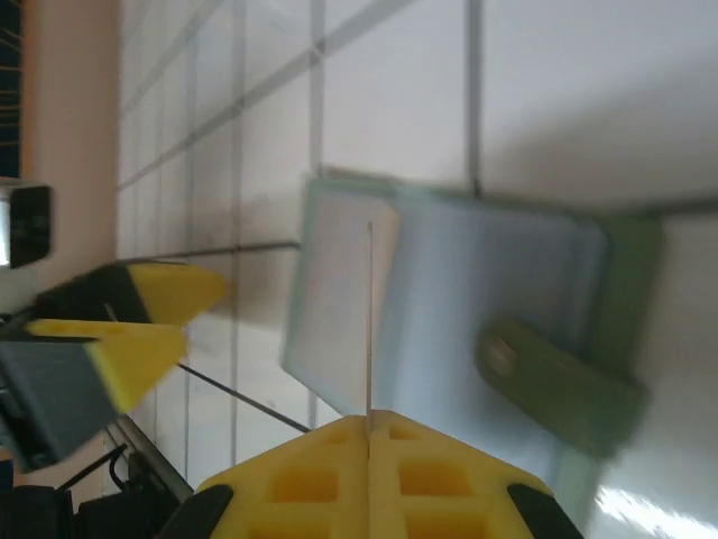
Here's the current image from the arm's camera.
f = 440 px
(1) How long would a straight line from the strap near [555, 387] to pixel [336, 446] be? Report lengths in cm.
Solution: 7.2 centimeters.
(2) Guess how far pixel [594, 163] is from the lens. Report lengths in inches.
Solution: 4.8 inches.
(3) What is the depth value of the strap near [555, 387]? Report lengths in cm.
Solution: 11.9 centimeters.
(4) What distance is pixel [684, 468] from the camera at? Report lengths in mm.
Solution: 106 millimeters.
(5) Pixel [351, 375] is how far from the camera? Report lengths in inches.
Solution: 7.9 inches.
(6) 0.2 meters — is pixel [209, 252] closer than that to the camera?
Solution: No.
